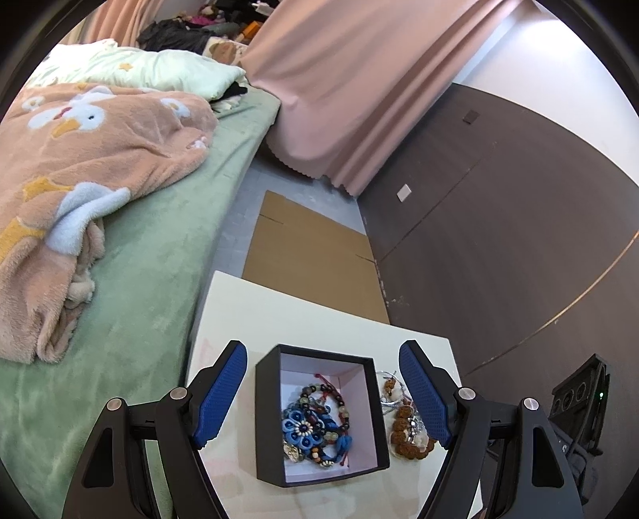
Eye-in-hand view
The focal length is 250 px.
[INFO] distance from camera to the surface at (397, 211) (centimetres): 128
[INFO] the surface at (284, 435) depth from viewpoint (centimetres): 18
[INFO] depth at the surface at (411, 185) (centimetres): 122
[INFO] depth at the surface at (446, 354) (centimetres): 40
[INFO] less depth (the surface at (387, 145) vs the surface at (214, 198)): surface at (214, 198)
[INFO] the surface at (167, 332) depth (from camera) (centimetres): 19
